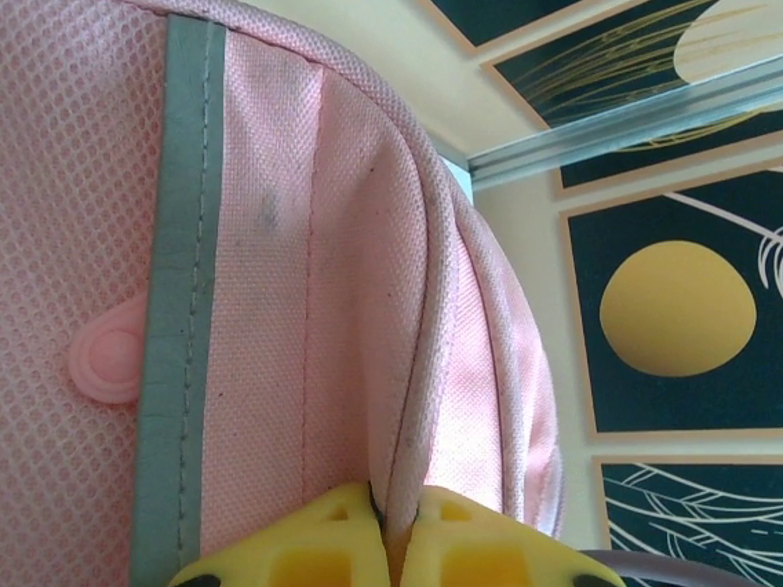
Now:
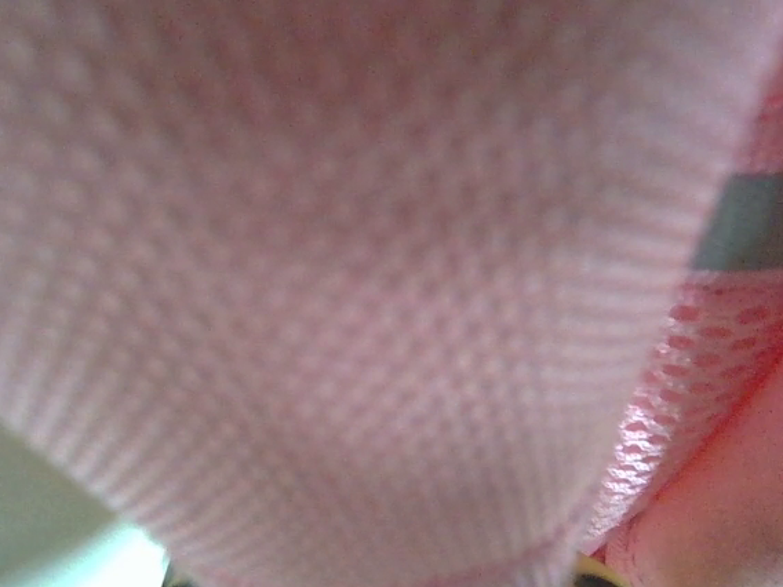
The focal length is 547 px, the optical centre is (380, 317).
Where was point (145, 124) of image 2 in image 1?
out of view
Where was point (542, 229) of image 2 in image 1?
out of view
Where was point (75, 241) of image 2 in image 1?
out of view
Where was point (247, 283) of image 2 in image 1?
out of view
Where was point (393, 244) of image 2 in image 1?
out of view
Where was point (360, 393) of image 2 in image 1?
out of view
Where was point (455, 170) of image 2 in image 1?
out of view
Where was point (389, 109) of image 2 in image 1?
out of view
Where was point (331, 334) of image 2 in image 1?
out of view
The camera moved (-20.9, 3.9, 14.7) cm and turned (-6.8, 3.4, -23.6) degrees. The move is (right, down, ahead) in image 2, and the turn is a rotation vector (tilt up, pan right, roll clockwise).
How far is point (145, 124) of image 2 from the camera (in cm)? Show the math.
In image 1: out of view, so can't triangulate
Depth ≈ 4.1 cm
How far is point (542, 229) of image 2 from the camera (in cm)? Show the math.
In image 1: out of view, so can't triangulate
Depth ≈ 4.8 cm
